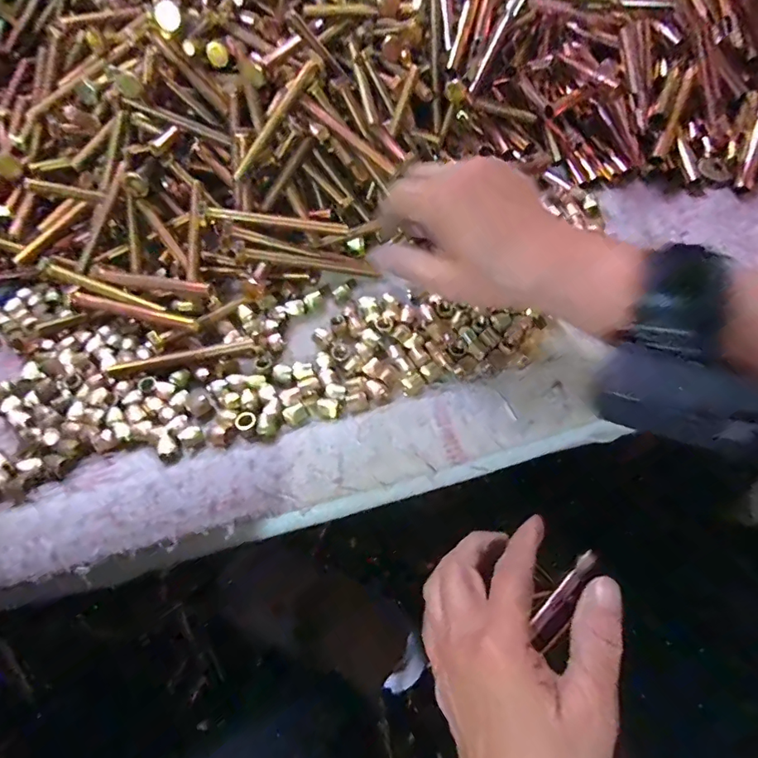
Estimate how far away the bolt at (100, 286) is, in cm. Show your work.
Endpoints: (39, 262), (165, 311)
Physical size ≈ 9.9 cm
Apparent size = √((165 - 39)² + (311 - 262)²) = 135 px
Focal length ≈ 470 px
Depth = focal length · physical size / apparent size = 470 · 9.9 / 135 = 34.5 cm
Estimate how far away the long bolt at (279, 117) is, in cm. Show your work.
Endpoints: (318, 59), (234, 178)
Physical size ≈ 10.8 cm
Apparent size = √((318 - 234)² + (178 - 59)²) = 146 px
Depth = focal length · physical size / apparent size = 470 · 10.8 / 146 = 34.8 cm
